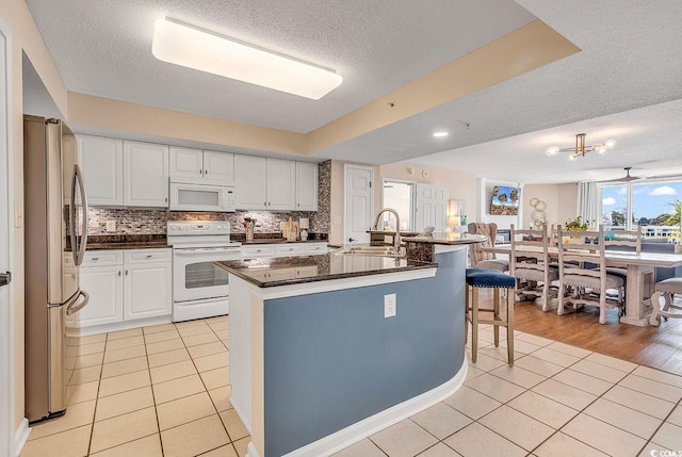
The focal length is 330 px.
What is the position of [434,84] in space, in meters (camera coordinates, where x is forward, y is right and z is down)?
(2.75, 0.78, -1.21)

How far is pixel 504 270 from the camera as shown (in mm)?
5039

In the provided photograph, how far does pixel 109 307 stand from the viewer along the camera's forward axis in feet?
11.3

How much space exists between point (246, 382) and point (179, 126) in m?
3.05

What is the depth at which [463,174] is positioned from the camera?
777cm

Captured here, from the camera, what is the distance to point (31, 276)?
185cm

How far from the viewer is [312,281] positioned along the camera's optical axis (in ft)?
5.16

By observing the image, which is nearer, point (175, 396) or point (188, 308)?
point (175, 396)

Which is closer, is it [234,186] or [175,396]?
[175,396]

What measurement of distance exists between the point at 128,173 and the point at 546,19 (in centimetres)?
408

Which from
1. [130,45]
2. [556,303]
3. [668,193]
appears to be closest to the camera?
[130,45]

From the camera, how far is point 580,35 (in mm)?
1766

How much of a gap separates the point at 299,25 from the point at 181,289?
120 inches

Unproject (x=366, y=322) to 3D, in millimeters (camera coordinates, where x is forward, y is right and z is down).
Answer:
(1823, 139, 521)

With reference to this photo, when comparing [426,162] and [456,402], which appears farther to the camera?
[426,162]

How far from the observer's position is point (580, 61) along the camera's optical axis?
6.64ft

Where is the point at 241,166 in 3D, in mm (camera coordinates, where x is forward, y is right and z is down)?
(4461, -1354, -840)

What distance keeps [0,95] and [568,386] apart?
3778mm

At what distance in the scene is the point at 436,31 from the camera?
2.15m

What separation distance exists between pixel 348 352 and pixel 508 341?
1591 millimetres

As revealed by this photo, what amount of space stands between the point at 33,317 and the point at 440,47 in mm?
3077

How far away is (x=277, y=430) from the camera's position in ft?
5.01

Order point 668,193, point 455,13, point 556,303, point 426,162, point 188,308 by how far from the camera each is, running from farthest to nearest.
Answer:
1. point 668,193
2. point 426,162
3. point 556,303
4. point 188,308
5. point 455,13
